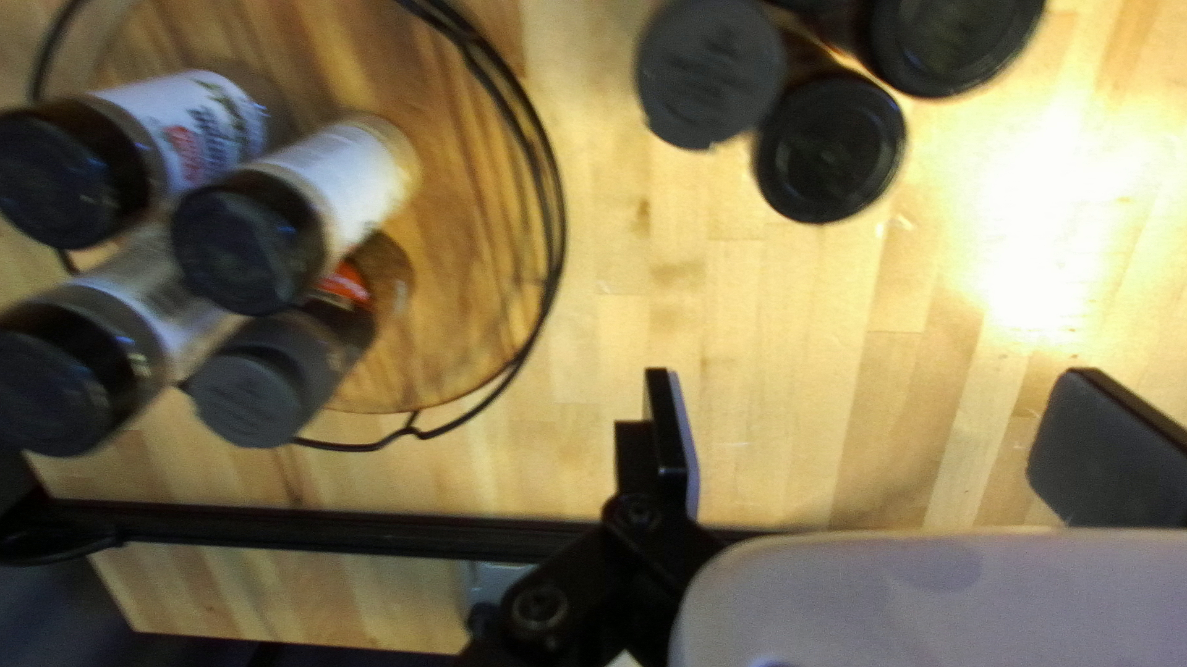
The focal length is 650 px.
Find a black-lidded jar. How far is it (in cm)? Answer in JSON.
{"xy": [109, 336], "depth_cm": 22.4}
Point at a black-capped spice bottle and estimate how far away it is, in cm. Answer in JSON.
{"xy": [266, 383], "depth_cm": 22.1}
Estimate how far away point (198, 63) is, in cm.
28.0
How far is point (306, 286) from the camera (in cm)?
21.4
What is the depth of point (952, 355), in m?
0.338
